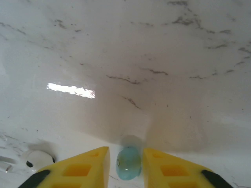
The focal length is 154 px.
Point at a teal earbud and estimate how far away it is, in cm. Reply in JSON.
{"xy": [128, 162], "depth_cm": 8.9}
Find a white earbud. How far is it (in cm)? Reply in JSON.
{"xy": [37, 158], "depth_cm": 10.5}
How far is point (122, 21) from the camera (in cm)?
6.4
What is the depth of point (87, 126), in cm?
9.6
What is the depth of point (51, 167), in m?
0.066
